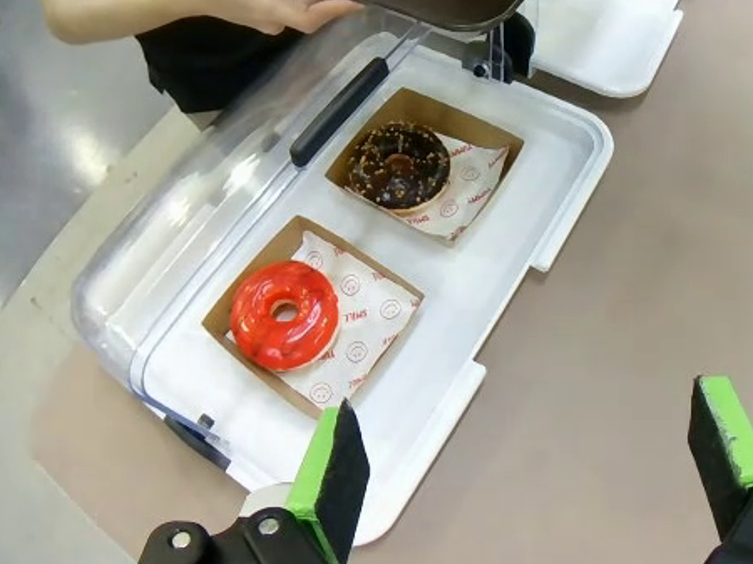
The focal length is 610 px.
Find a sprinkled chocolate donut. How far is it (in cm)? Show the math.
Pixel: (399, 168)
Opposite edges: (350, 166), (449, 166)
Span in pixels = 449 - 350 = 99 px
Physical span ≈ 9.5 cm
Distance from the camera = focal length × physical span / span in pixels = 610 × 9.5 / 99 = 58.5 cm
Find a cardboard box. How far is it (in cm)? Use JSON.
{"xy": [283, 245], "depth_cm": 51.6}
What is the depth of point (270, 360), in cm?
45.2
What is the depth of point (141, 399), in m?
0.432
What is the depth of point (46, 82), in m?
1.791
